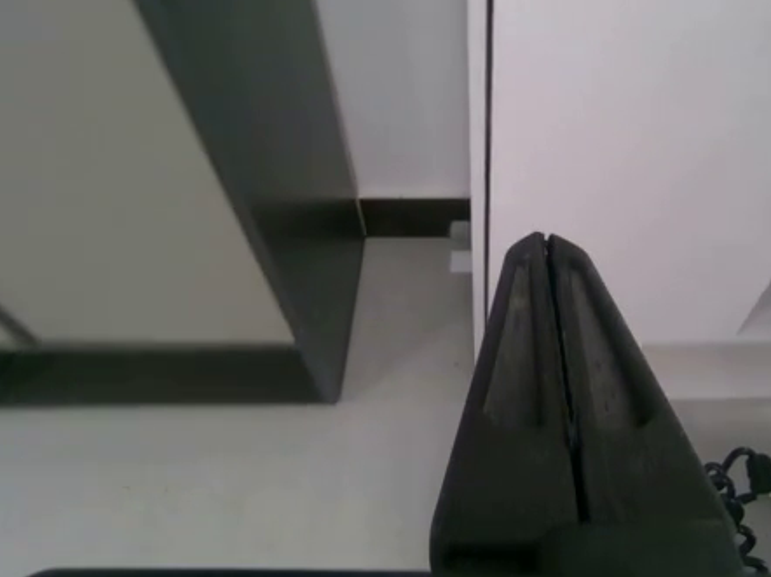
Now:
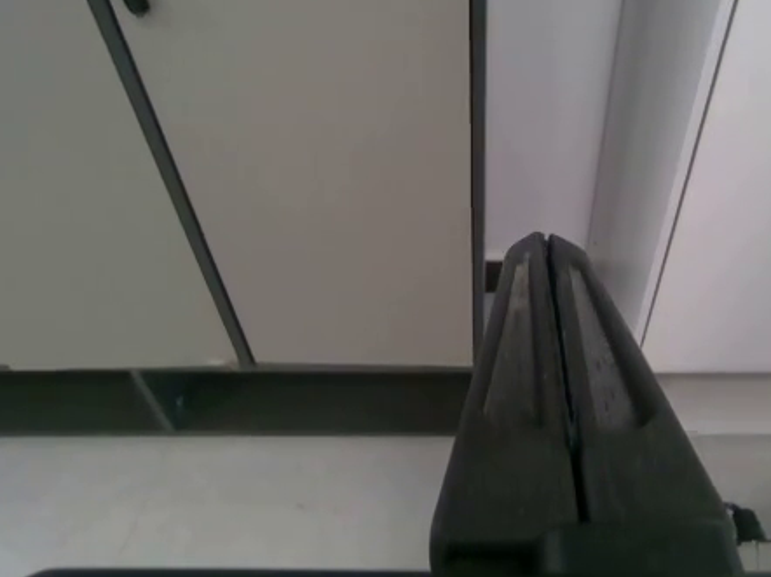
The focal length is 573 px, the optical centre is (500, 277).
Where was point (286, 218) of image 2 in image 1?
out of view
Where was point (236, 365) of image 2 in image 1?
[10, 344]
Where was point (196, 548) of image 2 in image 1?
[0, 539]
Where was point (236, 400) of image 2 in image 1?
[55, 369]
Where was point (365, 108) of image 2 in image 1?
[7, 48]
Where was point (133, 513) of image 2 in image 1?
out of view
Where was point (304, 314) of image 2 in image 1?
[65, 294]
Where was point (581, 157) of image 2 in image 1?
[446, 79]
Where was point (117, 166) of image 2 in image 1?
out of view
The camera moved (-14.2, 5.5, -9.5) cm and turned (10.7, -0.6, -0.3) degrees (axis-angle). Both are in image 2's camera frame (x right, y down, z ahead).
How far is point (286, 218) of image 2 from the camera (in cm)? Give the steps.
In image 1: out of view, so can't triangulate
Depth ≈ 44.1 cm
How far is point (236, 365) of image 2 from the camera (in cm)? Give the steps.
In image 1: (10, 344)
Lens distortion: small
Without the rotation = (10, 344) rotated by (-10.7, 0.6, 0.3) degrees = (0, 452)
Parallax in x = 0 - 236 = -236 px
Pixels from centre = 0 - 500 = -500 px
Depth = (focal length · move right - pixels from centre · move ahead) / parallax = (573 · (-14.2) - (-500) · (-9.5)) / (-236) = (-8136.6 - 4750) / (-236) = -12886.6 / (-236) = 54.6 cm
